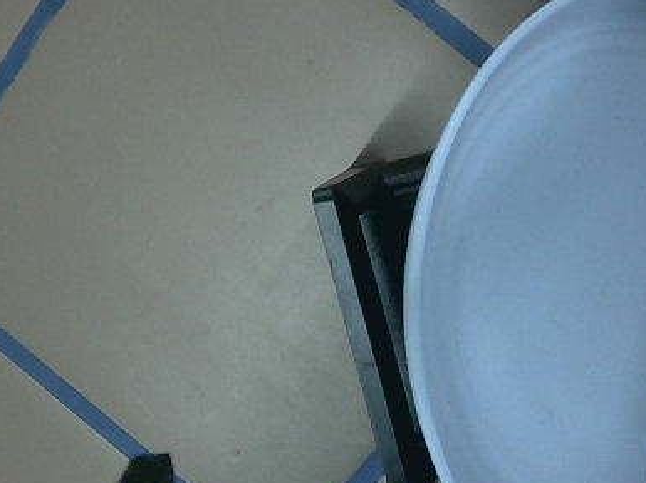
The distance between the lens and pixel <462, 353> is 23.6 centimetres.
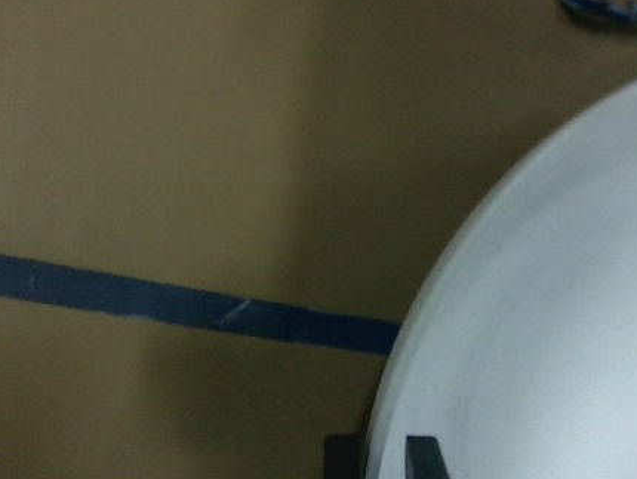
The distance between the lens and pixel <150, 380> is 18.0 centimetres.
